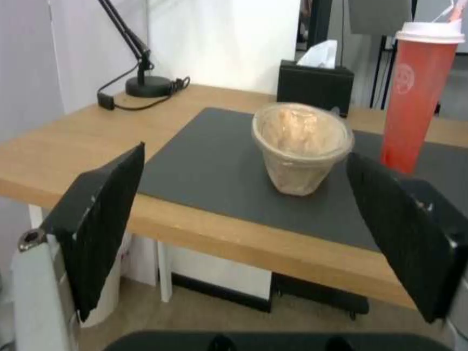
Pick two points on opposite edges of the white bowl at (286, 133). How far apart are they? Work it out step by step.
Physical size ≈ 14.5 cm
Opposite edges: (260, 109), (328, 171)
Size in pixels = √((328 - 260)² + (171 - 109)²) = 92 px
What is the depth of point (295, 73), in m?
0.72
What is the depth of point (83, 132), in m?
0.54
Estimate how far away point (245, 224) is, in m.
0.33
